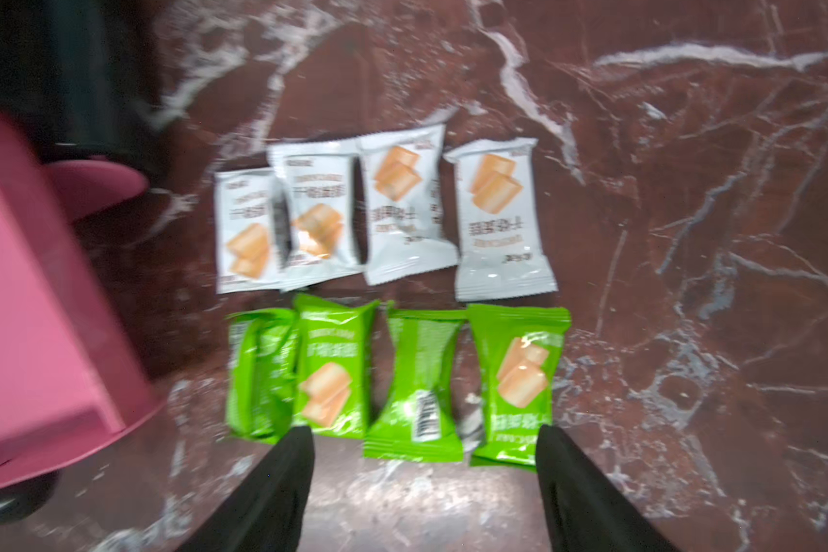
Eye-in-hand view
With respect to the fingers, the white packet at (503, 267) is located on the right.
The approach depth from the fingertips to the white packet at (503, 267) is about 10.3 cm.
